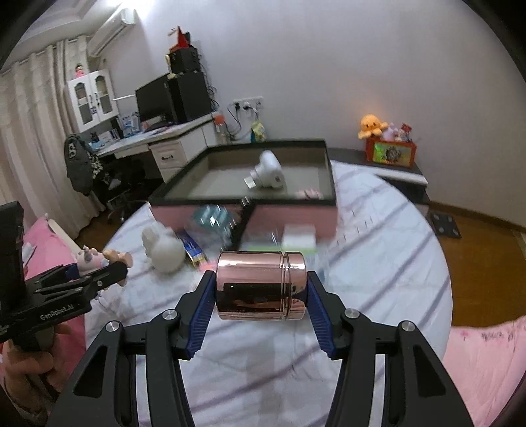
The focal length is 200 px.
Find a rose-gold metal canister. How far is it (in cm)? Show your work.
Position in the image: (258, 285)
Endpoints: (216, 286), (306, 286)
Size in the image = 306 - 216 = 90 px
Real size ~ 4.8 cm
Distance from the camera = focal length * real size / size in the image = 200 * 4.8 / 90 = 10.7 cm
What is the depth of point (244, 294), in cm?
10.2
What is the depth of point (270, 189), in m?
0.360
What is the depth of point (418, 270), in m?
0.182
